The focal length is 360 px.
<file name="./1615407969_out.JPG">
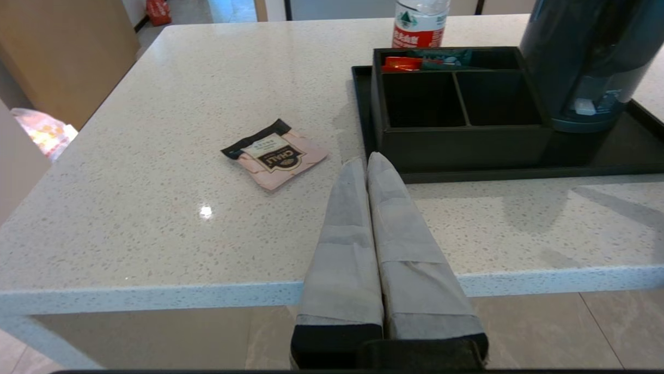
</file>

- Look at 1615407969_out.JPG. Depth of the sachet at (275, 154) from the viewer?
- approximately 391 millimetres
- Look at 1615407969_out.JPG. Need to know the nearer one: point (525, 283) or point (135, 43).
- point (525, 283)
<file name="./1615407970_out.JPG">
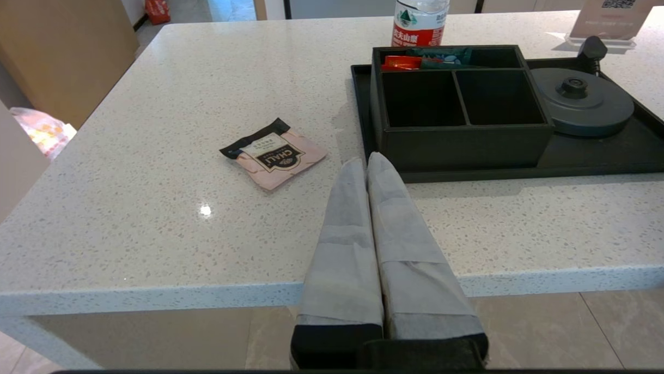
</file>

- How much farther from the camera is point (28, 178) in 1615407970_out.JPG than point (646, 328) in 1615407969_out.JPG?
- 230 millimetres
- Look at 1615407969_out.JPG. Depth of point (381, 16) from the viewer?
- approximately 1729 millimetres
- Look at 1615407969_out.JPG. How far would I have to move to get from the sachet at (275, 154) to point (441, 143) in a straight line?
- approximately 177 millimetres
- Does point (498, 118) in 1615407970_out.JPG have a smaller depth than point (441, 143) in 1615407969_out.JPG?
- no
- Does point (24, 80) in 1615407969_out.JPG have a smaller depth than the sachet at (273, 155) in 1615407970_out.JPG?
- no
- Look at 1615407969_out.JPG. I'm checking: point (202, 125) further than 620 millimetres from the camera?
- no
